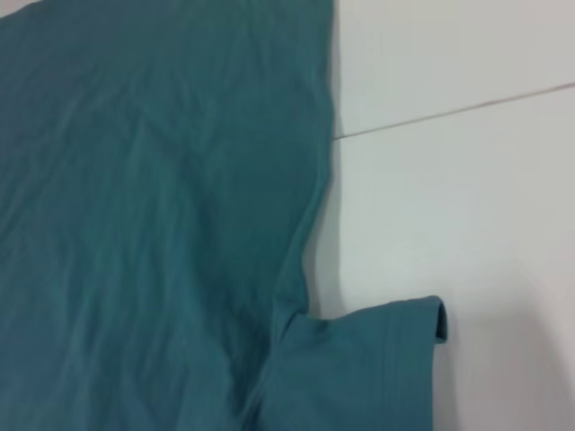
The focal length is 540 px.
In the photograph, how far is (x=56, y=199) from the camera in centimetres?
41.2

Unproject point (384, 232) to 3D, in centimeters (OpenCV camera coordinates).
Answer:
(5.1, 0.8, 30.5)

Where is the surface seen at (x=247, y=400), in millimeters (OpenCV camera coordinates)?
(-22, 90, 269)

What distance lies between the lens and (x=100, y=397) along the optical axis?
299 millimetres

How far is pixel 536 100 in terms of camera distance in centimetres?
32.0

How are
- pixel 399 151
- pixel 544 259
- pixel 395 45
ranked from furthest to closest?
pixel 395 45 → pixel 399 151 → pixel 544 259

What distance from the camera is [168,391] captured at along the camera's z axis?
0.286m

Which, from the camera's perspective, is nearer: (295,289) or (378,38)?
(295,289)

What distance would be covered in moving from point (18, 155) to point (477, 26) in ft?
1.234

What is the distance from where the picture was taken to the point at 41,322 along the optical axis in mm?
346

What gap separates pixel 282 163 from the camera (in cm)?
35.6

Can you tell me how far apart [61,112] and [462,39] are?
0.336 metres

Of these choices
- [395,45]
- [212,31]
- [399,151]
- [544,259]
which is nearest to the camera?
[544,259]

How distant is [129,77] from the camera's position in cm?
47.6

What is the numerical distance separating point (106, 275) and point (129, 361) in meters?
0.068

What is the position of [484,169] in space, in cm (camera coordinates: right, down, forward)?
(10.7, -2.7, 30.6)

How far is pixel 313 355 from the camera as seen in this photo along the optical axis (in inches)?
10.49

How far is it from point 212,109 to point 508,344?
0.877ft

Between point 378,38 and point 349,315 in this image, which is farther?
point 378,38

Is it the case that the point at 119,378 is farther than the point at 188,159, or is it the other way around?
the point at 188,159

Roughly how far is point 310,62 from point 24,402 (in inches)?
11.50

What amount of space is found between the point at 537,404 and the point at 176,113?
1.040 ft

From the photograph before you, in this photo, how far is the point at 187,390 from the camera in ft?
0.928
